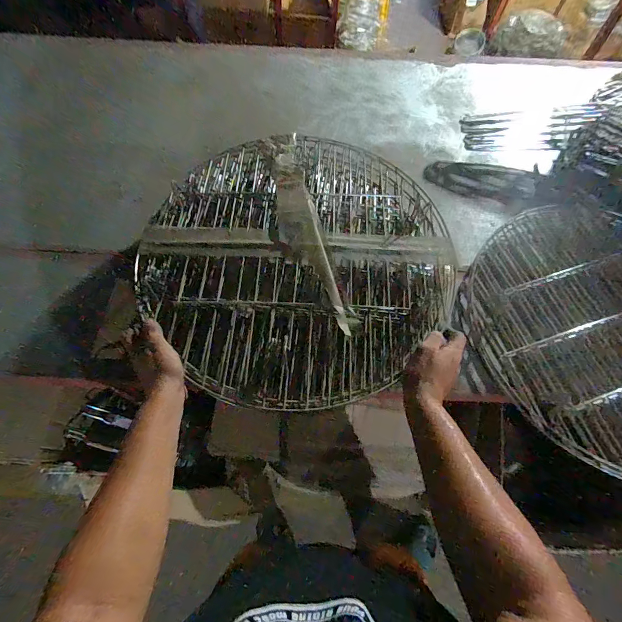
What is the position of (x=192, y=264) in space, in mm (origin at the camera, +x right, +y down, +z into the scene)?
(-194, -76, 589)

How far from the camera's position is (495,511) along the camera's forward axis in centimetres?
35.8

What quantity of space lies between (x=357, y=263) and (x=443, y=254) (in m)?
0.15

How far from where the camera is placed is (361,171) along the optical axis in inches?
27.52

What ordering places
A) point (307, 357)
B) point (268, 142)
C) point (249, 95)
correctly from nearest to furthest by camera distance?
point (307, 357) → point (268, 142) → point (249, 95)

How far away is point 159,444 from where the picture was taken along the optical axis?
43.3 cm

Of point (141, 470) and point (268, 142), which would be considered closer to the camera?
point (141, 470)

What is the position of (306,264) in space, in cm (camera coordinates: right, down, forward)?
(-0.8, -7.5, 57.6)

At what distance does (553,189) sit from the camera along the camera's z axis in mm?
826

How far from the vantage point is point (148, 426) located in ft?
1.43

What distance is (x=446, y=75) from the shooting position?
102.9 cm

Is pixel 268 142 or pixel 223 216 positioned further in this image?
pixel 268 142

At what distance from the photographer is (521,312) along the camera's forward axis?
66.5 cm

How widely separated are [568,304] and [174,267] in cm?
71.2

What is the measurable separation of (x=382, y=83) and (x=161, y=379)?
0.98m

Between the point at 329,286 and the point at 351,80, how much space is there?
30.29 inches

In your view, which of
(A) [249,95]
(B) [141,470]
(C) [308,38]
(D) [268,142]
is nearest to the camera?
(B) [141,470]

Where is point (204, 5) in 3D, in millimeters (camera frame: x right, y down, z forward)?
(-490, -1405, 1656)

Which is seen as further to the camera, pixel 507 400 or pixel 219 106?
pixel 219 106

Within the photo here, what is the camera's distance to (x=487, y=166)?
882mm

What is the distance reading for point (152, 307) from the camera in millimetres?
560

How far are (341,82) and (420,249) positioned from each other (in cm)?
68.8

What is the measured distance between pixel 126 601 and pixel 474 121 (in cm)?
104.6
